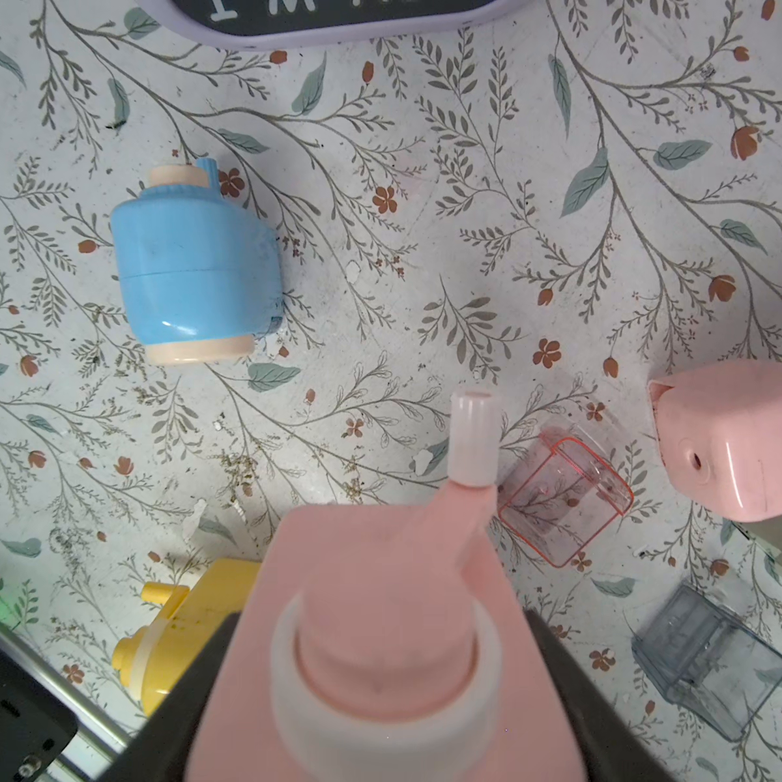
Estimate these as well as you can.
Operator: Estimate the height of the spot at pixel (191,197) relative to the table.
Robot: 3.1 inches
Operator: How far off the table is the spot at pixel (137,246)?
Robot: 3.3 inches
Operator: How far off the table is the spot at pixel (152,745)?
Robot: 8.4 inches
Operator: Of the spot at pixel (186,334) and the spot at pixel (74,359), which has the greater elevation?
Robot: the spot at pixel (186,334)
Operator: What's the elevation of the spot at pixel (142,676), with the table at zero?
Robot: 3.2 inches
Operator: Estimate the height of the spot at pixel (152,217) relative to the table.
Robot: 3.4 inches
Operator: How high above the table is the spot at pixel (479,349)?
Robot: 0.0 inches
